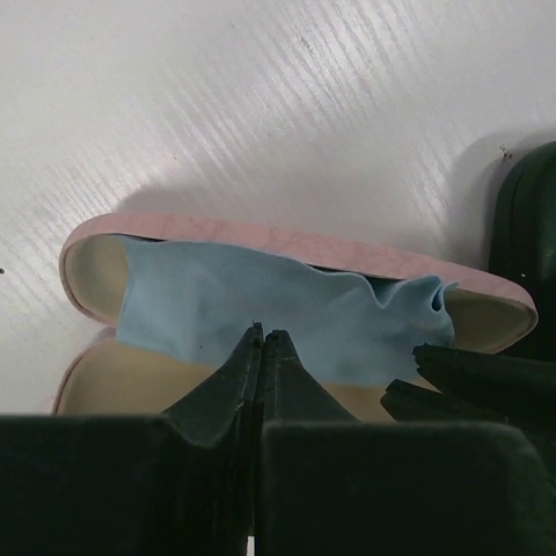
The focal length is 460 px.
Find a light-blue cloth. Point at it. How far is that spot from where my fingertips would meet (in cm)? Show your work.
Where the fingertips would meet: at (268, 340), depth ≈ 14.9 cm
Light-blue cloth: at (356, 327), depth ≈ 15.3 cm
Ahead = object depth − fingertip depth = 15.3 − 14.9 = 0.4 cm
Right of the fingertips ≈ 2.9 cm
Down from the fingertips ≈ -0.4 cm
Straight-line distance = √(ahead² + right² + down²) = √(0.4² + 2.9² + (-0.4)²) = 3.0 cm
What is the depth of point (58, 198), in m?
0.158
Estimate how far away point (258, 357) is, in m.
0.116
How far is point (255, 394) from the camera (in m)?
0.091
